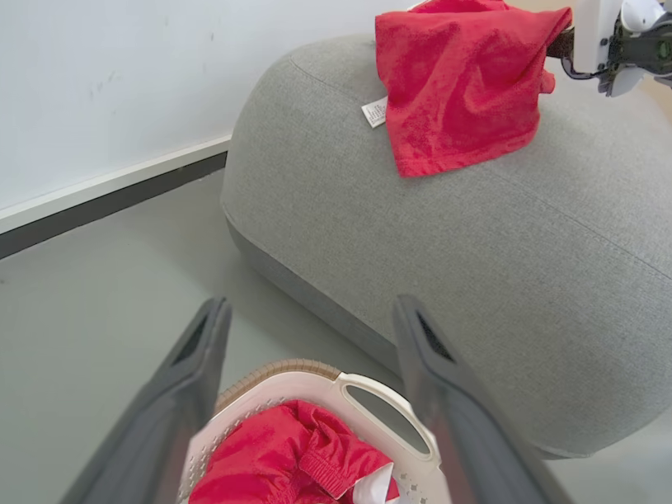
From the camera's point of view, is pixel (143, 46) or pixel (365, 437) farther away?

Pixel (143, 46).

From the camera's viewpoint, is pixel (199, 87) closer in than the white label at (374, 112)?

No.

Give a pixel on a red garment, and its distance along the optical axis in centimeters.

(458, 86), 36.8 centimetres

Any idea how far pixel (447, 198) is from pixel (30, 324)?

Approximately 49.5 centimetres.

